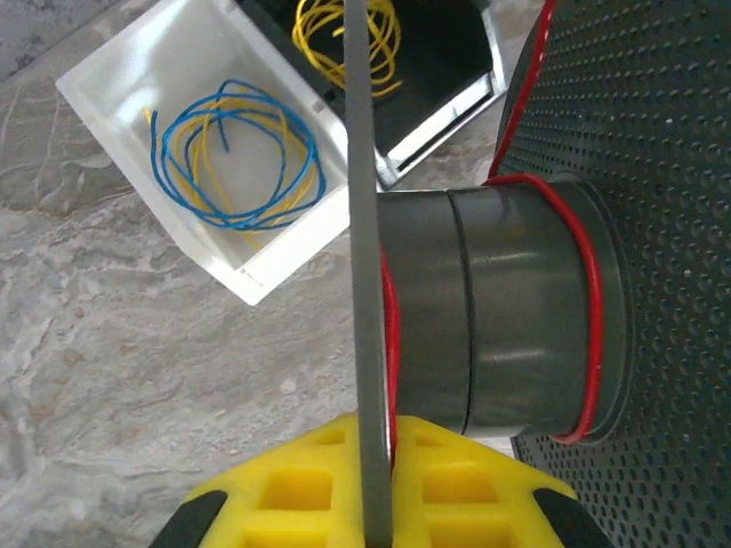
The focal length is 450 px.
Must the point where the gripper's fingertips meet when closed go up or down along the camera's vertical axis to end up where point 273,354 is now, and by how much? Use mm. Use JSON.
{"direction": "down", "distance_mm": 24}

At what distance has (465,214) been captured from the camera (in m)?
0.12

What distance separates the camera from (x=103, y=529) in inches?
12.68

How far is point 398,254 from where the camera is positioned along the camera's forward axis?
0.380ft

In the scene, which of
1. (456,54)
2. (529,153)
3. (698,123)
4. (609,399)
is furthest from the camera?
(456,54)

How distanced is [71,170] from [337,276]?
0.23 metres

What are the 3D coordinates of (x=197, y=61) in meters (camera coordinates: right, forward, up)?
(-0.128, 0.327, 0.157)

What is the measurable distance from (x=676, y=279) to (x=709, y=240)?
1.1cm

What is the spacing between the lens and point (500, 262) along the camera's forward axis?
0.12 metres

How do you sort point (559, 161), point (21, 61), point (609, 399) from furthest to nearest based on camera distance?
point (21, 61), point (559, 161), point (609, 399)

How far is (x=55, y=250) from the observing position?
349 mm

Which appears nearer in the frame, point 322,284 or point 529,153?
point 529,153

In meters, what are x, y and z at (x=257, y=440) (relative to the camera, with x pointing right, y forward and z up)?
(-0.083, 0.326, -0.121)

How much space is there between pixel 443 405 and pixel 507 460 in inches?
1.69

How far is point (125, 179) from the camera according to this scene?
354mm

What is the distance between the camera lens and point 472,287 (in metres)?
0.11

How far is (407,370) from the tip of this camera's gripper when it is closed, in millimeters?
23

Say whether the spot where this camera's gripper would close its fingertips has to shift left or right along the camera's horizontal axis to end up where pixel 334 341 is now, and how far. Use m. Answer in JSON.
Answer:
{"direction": "left", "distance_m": 0.029}

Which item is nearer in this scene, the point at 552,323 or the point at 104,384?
the point at 552,323

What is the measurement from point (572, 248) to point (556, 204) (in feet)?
0.04

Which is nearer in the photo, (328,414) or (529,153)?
(529,153)

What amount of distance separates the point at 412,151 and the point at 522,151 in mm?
146

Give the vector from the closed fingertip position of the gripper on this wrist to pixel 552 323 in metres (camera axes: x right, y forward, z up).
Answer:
(0.044, 0.020, 0.023)

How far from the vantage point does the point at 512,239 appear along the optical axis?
0.387 feet

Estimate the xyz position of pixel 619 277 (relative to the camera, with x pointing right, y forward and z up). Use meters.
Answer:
(0.061, 0.110, -0.001)

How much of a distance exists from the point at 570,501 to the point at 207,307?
0.32 m

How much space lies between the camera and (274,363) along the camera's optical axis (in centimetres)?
33.2
